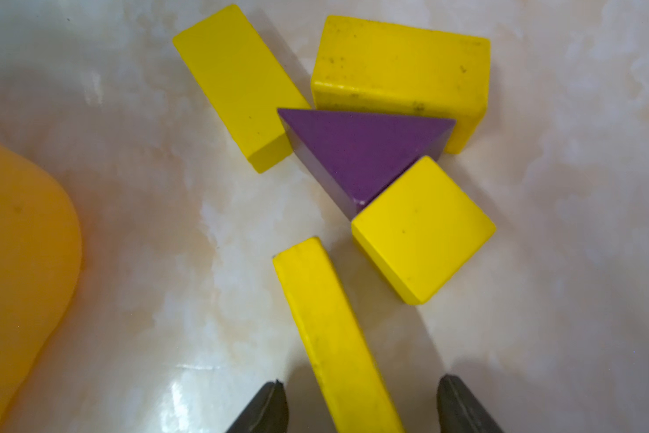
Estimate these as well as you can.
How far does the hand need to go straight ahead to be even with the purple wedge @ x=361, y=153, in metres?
0.028 metres.
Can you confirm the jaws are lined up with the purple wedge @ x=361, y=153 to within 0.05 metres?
No.
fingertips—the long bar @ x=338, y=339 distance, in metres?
0.030 metres.
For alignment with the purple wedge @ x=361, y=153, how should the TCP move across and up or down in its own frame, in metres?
Left by 0.001 metres, up by 0.067 metres.
